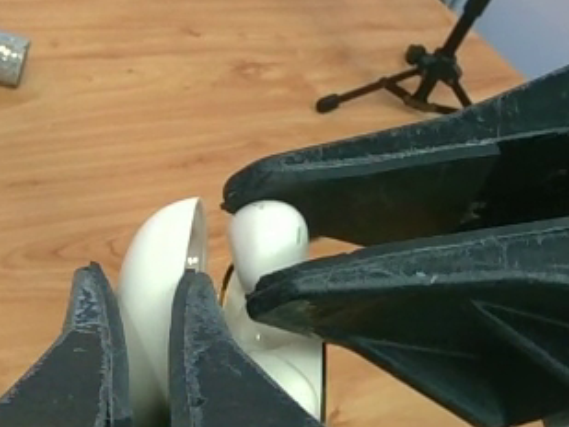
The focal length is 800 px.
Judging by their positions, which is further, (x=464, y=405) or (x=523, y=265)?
(x=464, y=405)

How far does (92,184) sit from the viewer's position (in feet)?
1.92

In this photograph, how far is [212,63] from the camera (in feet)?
2.48

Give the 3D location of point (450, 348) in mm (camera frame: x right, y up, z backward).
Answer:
(33, -28, -173)

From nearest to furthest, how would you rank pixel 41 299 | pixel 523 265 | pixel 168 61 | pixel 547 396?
pixel 523 265 → pixel 547 396 → pixel 41 299 → pixel 168 61

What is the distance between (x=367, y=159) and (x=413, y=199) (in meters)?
0.02

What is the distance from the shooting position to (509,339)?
0.513 feet

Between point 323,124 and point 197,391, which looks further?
point 323,124

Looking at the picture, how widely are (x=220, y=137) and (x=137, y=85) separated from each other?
8.8cm

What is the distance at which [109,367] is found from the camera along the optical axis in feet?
0.31

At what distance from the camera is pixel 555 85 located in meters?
0.16

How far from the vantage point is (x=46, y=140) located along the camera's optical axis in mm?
598

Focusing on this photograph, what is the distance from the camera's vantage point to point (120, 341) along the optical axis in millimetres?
106

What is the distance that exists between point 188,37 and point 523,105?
0.65 metres

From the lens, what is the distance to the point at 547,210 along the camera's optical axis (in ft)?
0.57

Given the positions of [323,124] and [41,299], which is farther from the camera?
[323,124]

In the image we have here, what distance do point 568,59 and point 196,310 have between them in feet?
3.14

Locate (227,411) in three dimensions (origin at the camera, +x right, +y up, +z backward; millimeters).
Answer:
(-6, -21, -84)

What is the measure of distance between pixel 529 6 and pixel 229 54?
0.43m

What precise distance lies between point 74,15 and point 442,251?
2.168ft

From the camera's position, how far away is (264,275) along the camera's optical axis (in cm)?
14.0

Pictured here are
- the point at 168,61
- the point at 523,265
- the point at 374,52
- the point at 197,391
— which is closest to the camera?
the point at 197,391

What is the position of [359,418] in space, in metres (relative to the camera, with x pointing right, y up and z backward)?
(0.046, -0.132, -0.530)
